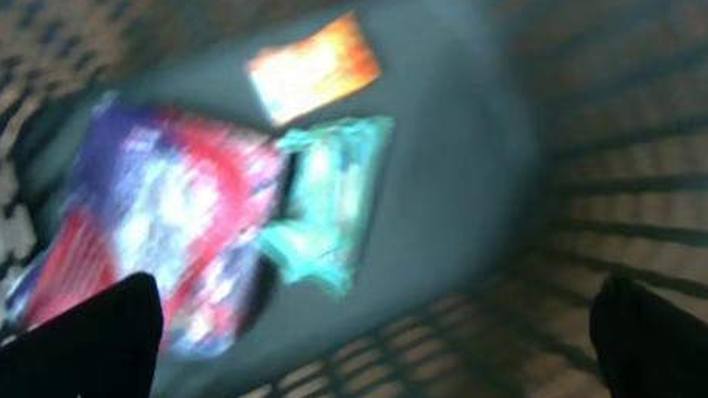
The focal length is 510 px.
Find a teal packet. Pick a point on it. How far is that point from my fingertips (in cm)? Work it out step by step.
Where the fingertips would meet: at (370, 304), depth ≈ 9.5 cm
Teal packet: at (311, 240), depth ≈ 36.0 cm
Ahead = object depth - fingertip depth = 36.0 - 9.5 = 26.5 cm
Right of the fingertips ≈ -4.4 cm
Down from the fingertips ≈ 4.8 cm
Total distance = sqrt(ahead^2 + right^2 + down^2) = sqrt(26.5^2 + (-4.4)^2 + 4.8^2) = 27.3 cm
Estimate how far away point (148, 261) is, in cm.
29.1
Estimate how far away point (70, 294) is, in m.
0.27
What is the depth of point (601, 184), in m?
0.35
